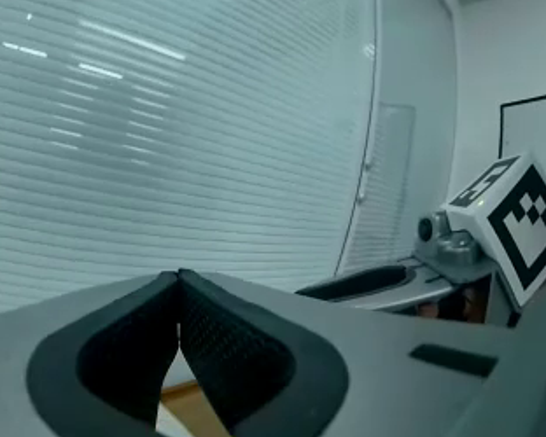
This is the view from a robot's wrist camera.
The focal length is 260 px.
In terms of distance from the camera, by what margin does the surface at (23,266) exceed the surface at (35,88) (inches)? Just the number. 3.0
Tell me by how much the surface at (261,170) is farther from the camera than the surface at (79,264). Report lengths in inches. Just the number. 7.8
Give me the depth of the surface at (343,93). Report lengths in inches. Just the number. 28.6
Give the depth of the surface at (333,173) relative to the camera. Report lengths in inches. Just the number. 30.2
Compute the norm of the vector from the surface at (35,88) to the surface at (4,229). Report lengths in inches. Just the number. 9.6
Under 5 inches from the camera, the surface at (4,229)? no
